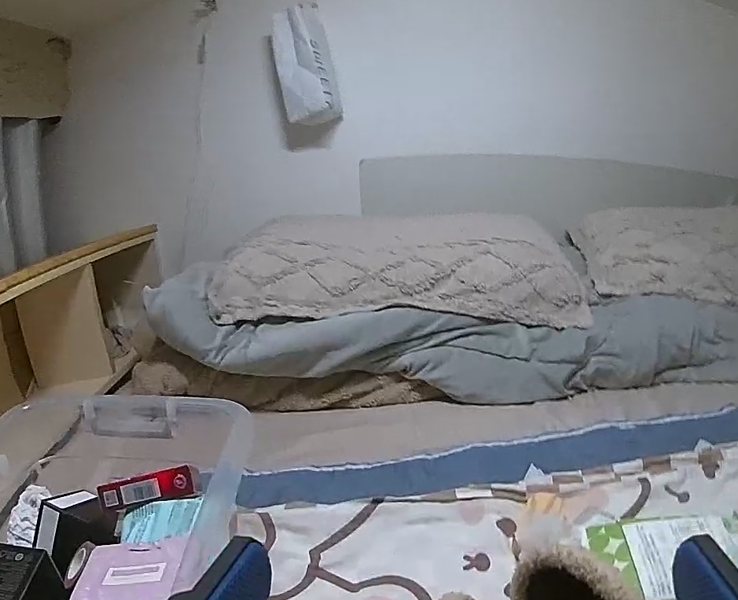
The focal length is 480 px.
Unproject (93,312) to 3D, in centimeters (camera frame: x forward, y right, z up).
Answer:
(91.7, -59.1, 0.5)

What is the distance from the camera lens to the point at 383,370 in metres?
0.80

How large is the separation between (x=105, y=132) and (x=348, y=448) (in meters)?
1.11

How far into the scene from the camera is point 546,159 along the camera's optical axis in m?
1.17

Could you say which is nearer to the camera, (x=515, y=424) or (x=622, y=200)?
(x=515, y=424)

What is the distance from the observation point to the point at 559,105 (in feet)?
3.71

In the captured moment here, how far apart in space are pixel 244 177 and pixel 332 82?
31.8cm

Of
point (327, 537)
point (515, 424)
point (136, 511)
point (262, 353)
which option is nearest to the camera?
point (136, 511)

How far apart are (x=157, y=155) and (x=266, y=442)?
34.25 inches

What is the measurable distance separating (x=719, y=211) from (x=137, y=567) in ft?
4.26

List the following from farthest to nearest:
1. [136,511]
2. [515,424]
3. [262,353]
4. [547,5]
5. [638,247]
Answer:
[547,5] > [638,247] > [262,353] > [515,424] > [136,511]

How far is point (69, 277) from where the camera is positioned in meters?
0.89

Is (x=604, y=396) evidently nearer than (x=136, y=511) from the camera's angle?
No

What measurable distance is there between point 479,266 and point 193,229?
780mm

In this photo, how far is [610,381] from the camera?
746 millimetres

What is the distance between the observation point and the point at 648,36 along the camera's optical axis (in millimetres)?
1051

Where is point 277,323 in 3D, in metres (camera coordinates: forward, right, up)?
(0.816, -0.157, -0.036)

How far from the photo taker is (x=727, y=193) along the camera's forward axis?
1.15 m

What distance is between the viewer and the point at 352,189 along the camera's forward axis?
120.2 centimetres

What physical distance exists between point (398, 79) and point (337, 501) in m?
1.00

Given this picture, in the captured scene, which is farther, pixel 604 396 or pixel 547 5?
pixel 547 5

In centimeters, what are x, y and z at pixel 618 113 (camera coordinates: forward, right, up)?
(112.4, 63.4, 54.2)

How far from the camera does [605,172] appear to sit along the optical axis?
3.825 feet
